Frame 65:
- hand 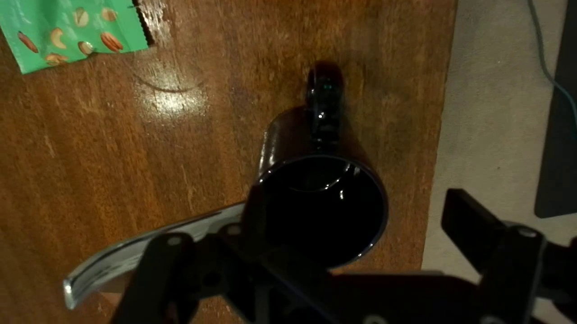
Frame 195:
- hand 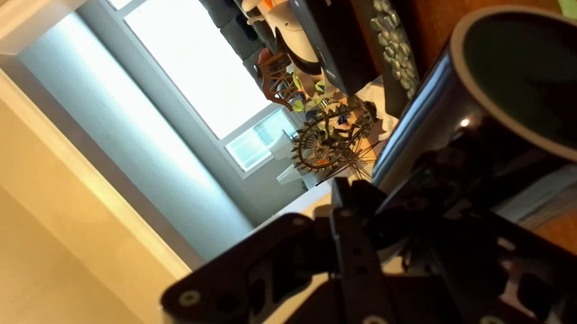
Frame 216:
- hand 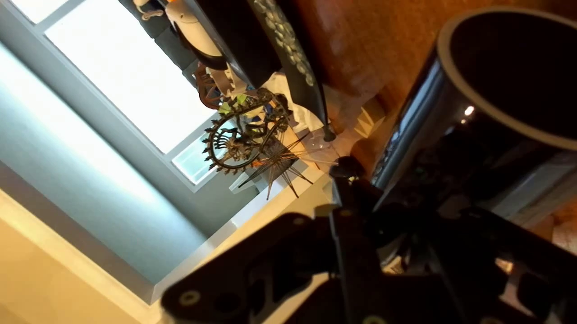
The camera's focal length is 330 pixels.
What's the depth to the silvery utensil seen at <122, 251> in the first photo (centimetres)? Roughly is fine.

13 cm

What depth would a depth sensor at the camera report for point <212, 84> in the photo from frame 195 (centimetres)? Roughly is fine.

473 cm

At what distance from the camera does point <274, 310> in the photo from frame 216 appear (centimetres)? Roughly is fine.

11 cm

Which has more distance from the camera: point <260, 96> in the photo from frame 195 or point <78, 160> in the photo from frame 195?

point <260, 96> in the photo from frame 195

